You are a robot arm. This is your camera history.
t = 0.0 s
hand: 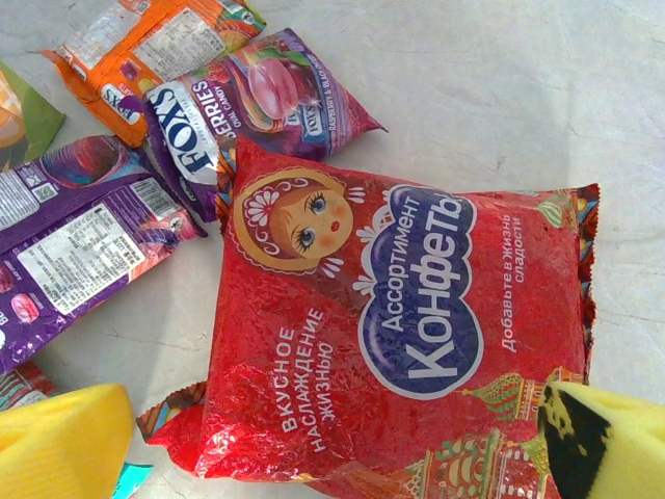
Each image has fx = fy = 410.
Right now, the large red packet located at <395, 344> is 11.1cm from the gripper tips.
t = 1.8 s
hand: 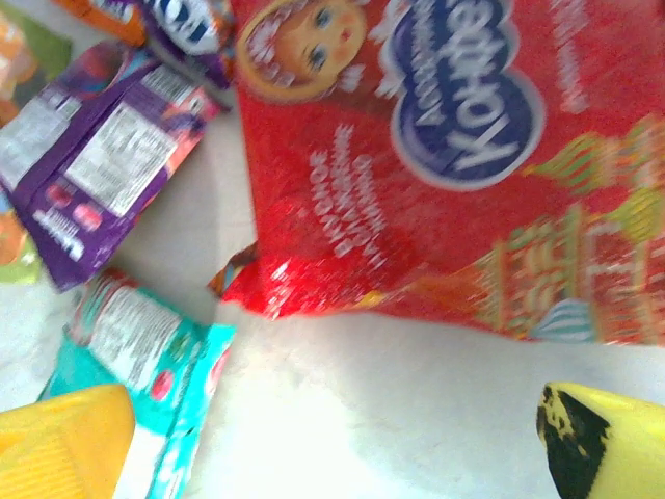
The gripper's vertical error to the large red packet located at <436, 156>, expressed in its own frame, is 3.1cm up.
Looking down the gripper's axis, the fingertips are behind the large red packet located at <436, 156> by 10.8cm.
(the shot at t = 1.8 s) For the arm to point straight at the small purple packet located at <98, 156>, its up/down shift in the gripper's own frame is 1.1cm up.
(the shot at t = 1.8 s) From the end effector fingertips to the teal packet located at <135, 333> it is 19.7cm.
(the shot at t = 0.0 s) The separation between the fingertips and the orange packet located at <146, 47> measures 34.1cm.
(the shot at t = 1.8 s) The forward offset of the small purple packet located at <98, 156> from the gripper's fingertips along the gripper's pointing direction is 19.7cm.
